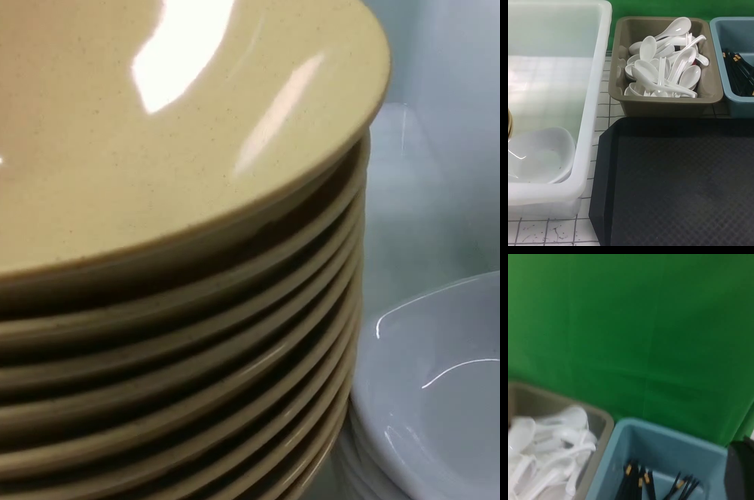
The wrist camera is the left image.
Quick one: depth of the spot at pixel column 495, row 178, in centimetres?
43.0 cm
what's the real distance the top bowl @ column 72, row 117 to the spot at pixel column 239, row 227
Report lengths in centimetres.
16.5 cm
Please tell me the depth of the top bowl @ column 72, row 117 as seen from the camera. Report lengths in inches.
11.7 in
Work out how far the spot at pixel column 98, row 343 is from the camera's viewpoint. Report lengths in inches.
6.0 in
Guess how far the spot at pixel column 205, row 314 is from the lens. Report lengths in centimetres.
16.5 cm
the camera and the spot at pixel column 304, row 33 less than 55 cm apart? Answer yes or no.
Yes
